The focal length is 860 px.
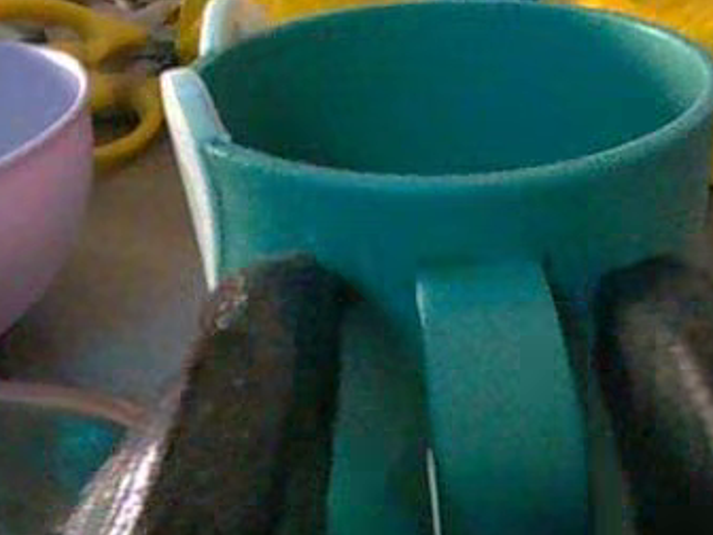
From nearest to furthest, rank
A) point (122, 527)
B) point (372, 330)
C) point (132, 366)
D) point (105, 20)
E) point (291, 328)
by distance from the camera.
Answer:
1. point (122, 527)
2. point (291, 328)
3. point (372, 330)
4. point (132, 366)
5. point (105, 20)

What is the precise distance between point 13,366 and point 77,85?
70 mm

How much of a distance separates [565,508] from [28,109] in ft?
0.684

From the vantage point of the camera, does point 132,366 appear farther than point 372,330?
Yes

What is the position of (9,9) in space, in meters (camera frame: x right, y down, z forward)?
(-0.127, -0.095, 0.331)

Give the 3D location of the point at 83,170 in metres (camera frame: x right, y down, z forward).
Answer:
(-0.064, -0.023, 0.213)

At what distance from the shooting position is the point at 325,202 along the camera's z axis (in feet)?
0.322

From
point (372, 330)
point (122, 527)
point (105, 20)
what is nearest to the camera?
point (122, 527)

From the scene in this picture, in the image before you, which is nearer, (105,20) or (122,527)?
(122,527)

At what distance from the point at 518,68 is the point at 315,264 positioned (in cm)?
8.5

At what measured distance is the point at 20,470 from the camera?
0.168 m

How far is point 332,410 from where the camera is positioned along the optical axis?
0.087 m

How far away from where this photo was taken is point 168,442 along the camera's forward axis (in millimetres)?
65

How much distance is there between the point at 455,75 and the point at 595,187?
0.083 m

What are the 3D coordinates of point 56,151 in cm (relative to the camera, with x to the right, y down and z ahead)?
(-6.5, -2.5, 19.6)

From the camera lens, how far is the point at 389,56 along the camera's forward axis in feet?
0.558

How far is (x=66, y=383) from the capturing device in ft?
0.693

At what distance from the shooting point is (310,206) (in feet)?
0.327

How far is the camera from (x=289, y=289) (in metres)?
0.089

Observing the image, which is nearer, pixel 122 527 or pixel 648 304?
pixel 122 527

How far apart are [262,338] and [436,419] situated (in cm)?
1.8

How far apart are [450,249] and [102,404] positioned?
0.307 feet

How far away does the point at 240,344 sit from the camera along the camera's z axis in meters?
0.076
